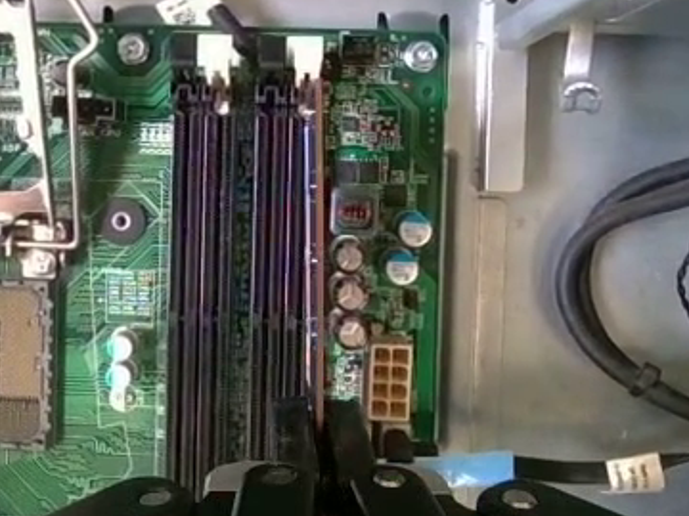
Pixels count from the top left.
Measured from the camera, the point at (598, 50) is 20.6 cm away.
Measured from the camera, the point at (125, 495) is 10.6 cm away.
Measured from the camera, the point at (90, 106) is 17.5 cm away.
Measured from the camera, the point at (200, 507) is 10.9 cm away.
Measured from the camera, the point at (67, 423) is 19.1 cm away.
